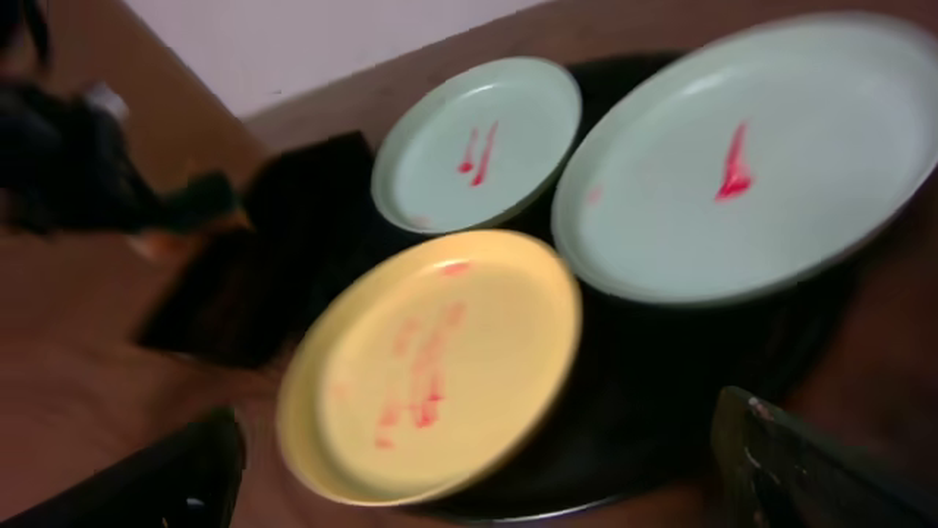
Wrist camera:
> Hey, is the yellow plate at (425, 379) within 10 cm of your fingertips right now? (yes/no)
no
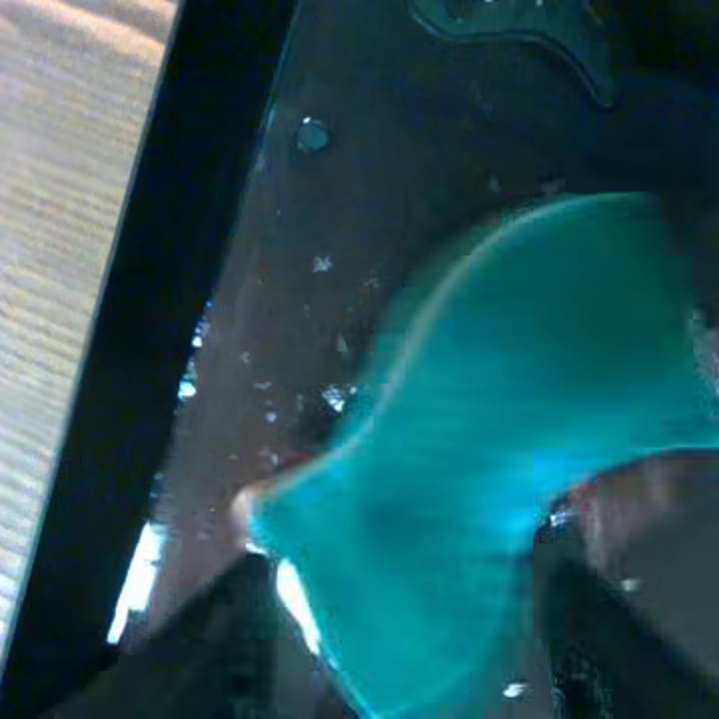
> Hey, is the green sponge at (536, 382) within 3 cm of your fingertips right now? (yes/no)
no
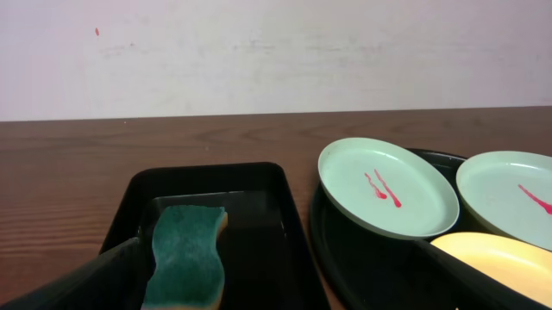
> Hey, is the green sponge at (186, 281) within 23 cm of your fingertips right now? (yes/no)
yes
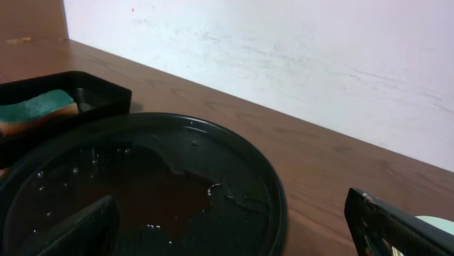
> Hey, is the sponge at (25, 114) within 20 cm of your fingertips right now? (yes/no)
no
